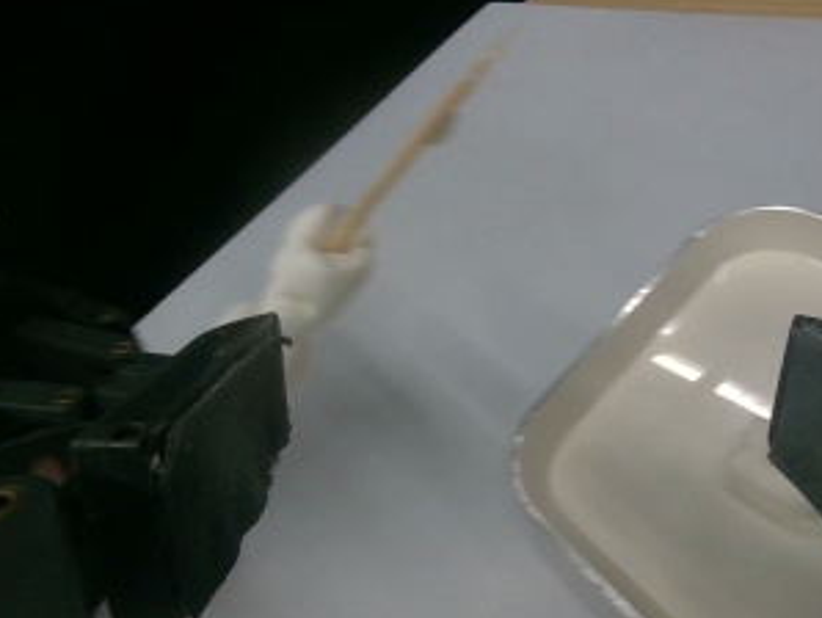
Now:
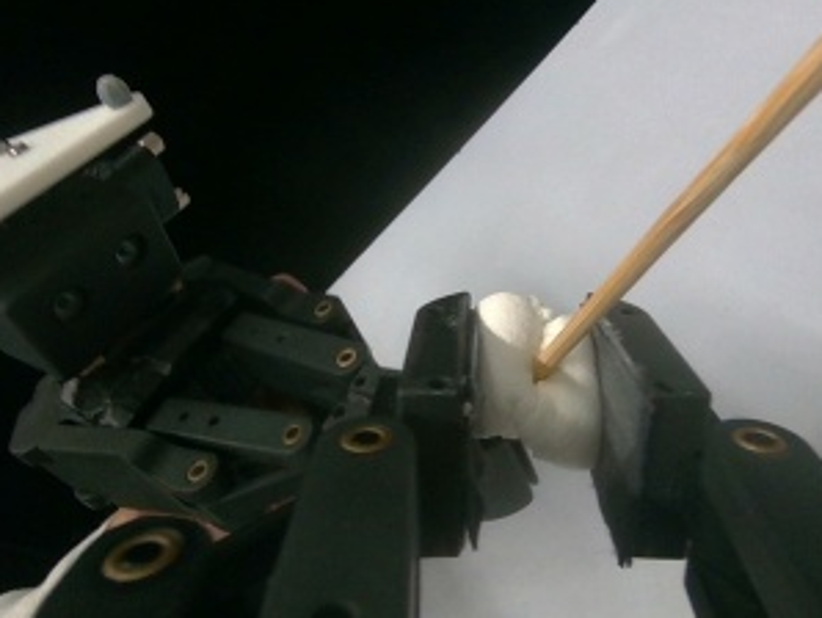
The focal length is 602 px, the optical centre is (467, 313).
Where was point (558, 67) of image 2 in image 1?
[366, 132]
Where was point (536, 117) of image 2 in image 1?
[343, 174]
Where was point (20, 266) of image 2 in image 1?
out of view
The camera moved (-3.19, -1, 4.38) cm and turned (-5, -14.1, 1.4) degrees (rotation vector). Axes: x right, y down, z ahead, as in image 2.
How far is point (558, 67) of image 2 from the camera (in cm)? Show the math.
In image 1: (366, 132)
Lens distortion: small
Without the rotation = (366, 132) rotated by (5, 14.1, -1.4) degrees = (509, 76)
Parallax in x = 509 − 558 = -49 px
Pixels from centre = 509 − 467 = 42 px
Depth = (focal length × move right − pixels from centre × move ahead) ÷ parallax = (602 × (-3.19) − 42 × 4.38) ÷ (-49) = (-1920.38 − 183.96) ÷ (-49) = -2104.34 ÷ (-49) = 42.9 cm
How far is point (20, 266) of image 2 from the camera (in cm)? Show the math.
In image 1: out of view, so can't triangulate
Depth by eye ≈ 13.2 cm
